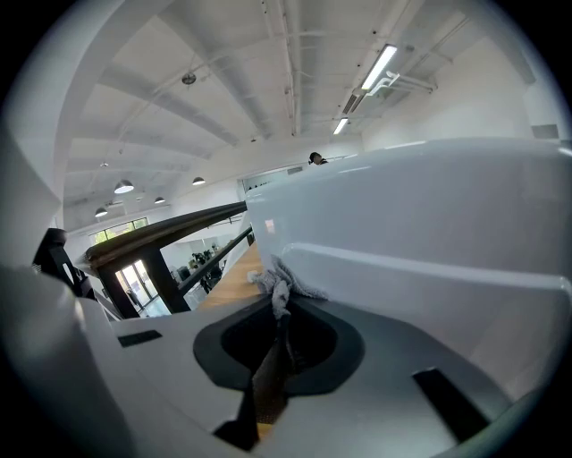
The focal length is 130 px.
Prompt: Could you estimate how far the grey cloth @ (281, 284) is from the camera?
Response: 0.10m

Prompt: Could you estimate how far the point at (340, 148) is from the camera?
Response: 5.20m

Prompt: Could you estimate how far the point at (273, 283) is from the camera?
Response: 0.11m

Prompt: Could you estimate how far the point at (252, 171) is from the camera?
Response: 5.79m

